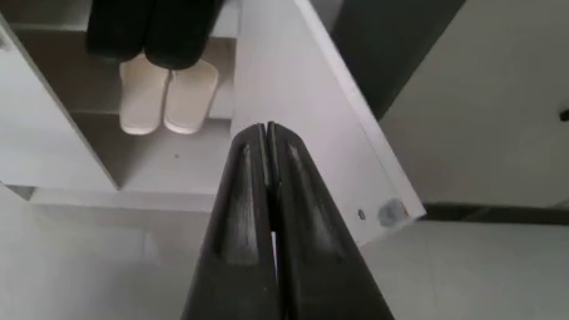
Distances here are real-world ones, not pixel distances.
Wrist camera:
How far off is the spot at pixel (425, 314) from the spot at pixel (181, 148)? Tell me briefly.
About 29.9 inches, straight-line.
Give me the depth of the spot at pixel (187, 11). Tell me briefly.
It's about 21.0 inches away.
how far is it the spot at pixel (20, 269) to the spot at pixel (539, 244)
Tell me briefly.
My estimate is 55.1 inches.
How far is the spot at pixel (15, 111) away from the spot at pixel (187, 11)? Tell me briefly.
Looks like 11.1 inches.
